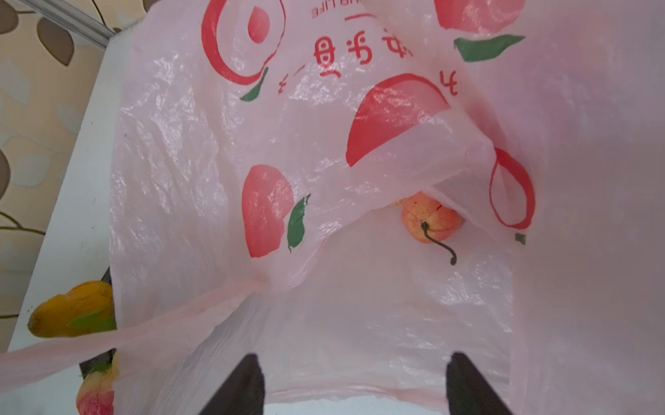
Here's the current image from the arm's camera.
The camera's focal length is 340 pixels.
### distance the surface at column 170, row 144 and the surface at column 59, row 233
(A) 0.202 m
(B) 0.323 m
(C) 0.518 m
C

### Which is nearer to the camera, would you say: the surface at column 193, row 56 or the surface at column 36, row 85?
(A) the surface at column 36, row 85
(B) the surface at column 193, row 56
B

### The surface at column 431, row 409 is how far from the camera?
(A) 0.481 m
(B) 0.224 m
B

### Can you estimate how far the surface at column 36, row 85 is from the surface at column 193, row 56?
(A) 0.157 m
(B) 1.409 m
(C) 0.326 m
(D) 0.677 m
D

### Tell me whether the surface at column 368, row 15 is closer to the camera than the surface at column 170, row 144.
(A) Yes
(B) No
A

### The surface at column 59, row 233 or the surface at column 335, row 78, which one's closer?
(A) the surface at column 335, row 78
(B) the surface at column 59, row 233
A

